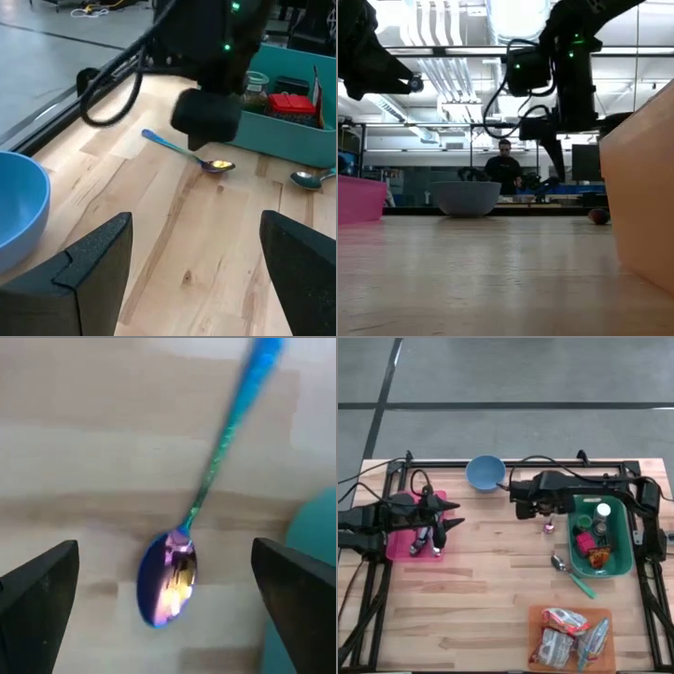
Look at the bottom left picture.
- Looking at this frame, how far are the fingertips from the iridescent spoon seen at (x=168, y=575)? Measure in cm. Leave out the unit.
= 7.5
